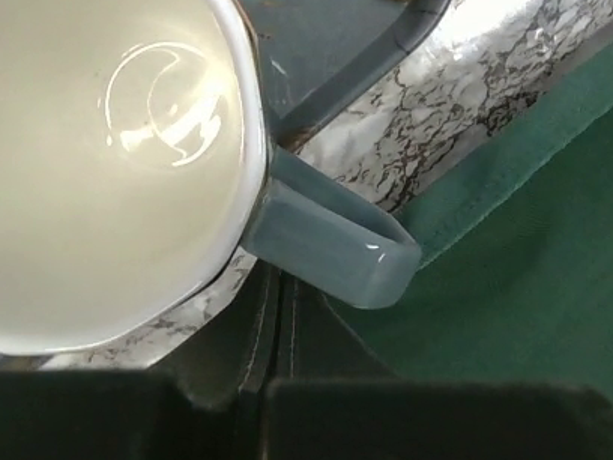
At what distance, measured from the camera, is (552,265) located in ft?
0.751

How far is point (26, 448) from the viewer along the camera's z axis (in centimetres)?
3.3

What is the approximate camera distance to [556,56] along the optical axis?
7.87 inches

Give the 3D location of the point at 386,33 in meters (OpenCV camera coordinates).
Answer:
(0.028, -0.068, 0.199)

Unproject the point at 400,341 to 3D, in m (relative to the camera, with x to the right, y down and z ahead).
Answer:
(0.036, 0.042, 0.227)

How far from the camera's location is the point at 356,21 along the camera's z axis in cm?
19.8

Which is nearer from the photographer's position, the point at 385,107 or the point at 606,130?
the point at 385,107

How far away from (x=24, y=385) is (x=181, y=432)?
14 mm

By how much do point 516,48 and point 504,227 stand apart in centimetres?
6.9

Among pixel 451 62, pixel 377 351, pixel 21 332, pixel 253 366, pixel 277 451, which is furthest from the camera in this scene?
pixel 377 351

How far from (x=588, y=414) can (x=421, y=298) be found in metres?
0.196

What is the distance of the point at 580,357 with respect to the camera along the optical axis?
0.740 ft

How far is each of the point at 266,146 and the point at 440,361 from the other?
0.508ft

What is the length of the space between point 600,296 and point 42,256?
7.82 inches

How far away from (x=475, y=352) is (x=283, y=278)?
0.128 m

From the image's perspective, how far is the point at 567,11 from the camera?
0.646ft

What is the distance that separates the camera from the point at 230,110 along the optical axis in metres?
0.185

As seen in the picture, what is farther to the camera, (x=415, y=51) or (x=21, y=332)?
(x=415, y=51)

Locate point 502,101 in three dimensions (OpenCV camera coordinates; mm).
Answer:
(69, -45, 204)

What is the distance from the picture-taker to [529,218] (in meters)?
0.231

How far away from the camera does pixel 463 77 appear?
203 millimetres

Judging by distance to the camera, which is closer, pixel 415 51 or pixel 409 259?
pixel 409 259

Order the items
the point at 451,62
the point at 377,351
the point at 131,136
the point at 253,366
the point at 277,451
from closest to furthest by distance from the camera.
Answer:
the point at 277,451
the point at 253,366
the point at 131,136
the point at 451,62
the point at 377,351
